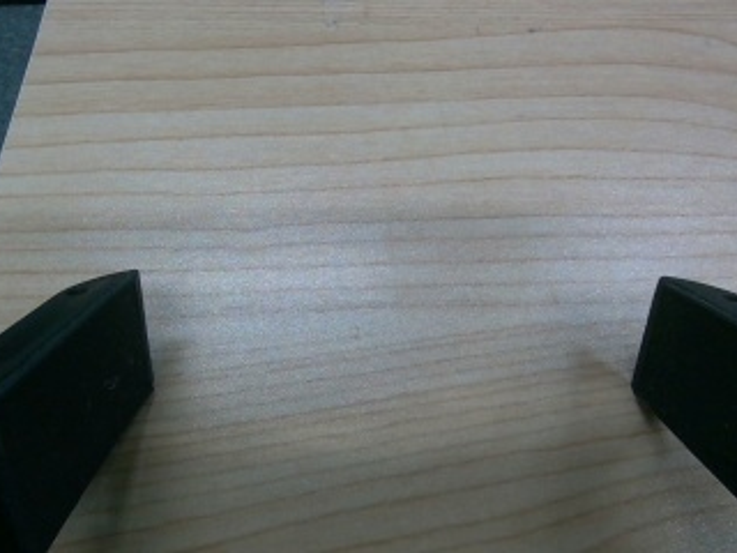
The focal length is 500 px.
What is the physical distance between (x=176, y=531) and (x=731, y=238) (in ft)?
0.432

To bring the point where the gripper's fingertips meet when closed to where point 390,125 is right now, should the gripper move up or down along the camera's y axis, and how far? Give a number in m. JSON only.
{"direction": "up", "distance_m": 0.045}

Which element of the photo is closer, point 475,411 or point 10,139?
point 475,411

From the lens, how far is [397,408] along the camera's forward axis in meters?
0.099

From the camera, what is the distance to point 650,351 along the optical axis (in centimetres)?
8.7

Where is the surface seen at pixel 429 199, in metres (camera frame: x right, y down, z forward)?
(0.014, -0.018, 0.117)

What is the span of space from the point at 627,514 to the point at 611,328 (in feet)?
0.117

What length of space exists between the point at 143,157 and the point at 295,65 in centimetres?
4.6

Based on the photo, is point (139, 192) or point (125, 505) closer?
point (125, 505)

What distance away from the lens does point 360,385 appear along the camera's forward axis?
3.96 inches

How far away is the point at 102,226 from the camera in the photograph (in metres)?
0.112

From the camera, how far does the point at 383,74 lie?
13.2cm

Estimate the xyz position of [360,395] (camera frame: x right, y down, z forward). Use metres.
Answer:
(-0.002, 0.024, 0.100)

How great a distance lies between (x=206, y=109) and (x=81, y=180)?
1.38 inches

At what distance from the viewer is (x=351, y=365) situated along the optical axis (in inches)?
4.02

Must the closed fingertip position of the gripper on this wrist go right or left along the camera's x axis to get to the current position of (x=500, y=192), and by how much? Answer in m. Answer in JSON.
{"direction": "right", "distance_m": 0.027}

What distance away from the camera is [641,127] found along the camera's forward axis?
12.7 cm

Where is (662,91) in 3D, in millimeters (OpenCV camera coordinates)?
(76, -48, 132)

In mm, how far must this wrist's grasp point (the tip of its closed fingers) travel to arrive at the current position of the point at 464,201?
31

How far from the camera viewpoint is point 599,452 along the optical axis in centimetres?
9.7

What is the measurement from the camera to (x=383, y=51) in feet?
0.442

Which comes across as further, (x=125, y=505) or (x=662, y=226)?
(x=662, y=226)

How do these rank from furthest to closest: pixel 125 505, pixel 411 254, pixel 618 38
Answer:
pixel 618 38
pixel 411 254
pixel 125 505

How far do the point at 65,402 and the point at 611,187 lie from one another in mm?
118

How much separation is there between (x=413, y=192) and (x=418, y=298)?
2.6cm

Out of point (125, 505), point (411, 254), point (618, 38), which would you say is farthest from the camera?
point (618, 38)

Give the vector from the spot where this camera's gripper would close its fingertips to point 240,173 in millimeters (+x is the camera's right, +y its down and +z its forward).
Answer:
(-35, -32, 5)
